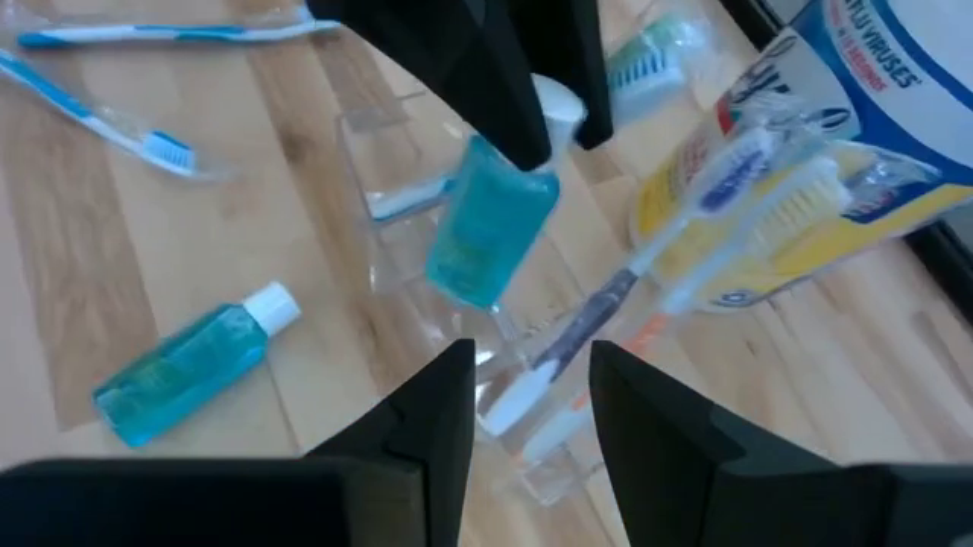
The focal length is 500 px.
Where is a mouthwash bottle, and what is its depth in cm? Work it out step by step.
Pixel: (201, 359)
Endpoints: (180, 332), (220, 389)
Size in pixels = sqrt((220 - 180)^2 + (389 - 332)^2) = 70 px
Physical size: about 3.2 cm
Depth = focal length * physical size / size in pixels = 500 * 3.2 / 70 = 22.9 cm
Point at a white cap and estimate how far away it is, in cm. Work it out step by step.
Pixel: (271, 306)
Endpoints: (260, 290), (286, 326)
Size in pixels = sqrt((286 - 260)^2 + (326 - 290)^2) = 44 px
Physical size: about 2.1 cm
Depth = focal length * physical size / size in pixels = 500 * 2.1 / 44 = 23.9 cm
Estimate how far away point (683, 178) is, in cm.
26.9
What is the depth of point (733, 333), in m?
0.312
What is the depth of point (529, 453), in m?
0.255
